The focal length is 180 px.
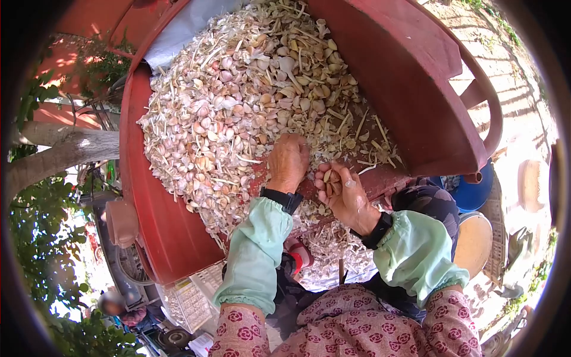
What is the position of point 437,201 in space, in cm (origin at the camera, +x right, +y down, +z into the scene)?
(27.5, 2.9, 24.4)

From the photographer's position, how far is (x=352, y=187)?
280 millimetres

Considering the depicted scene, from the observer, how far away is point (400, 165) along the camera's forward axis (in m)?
0.316

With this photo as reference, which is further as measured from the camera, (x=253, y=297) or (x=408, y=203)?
(x=408, y=203)

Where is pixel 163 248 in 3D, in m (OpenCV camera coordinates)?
(-0.295, 0.154, 0.357)

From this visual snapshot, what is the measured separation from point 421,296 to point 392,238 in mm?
111

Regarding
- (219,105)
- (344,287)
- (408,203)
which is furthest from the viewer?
(344,287)

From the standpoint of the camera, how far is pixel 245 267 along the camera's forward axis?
26.8 centimetres

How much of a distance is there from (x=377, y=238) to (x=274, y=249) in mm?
173

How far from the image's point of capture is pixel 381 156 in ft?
1.068

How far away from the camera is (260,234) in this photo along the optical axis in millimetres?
279

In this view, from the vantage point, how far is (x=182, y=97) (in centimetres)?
31.5

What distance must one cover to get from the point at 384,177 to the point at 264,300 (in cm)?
32.3

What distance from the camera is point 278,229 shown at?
11.61 inches

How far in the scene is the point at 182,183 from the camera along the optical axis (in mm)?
428

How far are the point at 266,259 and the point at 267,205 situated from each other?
0.304ft

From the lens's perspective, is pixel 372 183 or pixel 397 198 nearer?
pixel 372 183

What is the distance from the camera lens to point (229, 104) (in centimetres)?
35.7

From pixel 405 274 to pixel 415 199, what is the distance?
0.147 m

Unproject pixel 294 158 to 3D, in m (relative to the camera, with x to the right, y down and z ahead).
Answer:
(0.019, -0.050, 0.335)

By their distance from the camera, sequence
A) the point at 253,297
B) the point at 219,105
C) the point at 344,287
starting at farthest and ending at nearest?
the point at 344,287 > the point at 219,105 > the point at 253,297

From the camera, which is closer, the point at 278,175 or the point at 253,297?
the point at 253,297

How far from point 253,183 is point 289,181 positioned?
164 millimetres
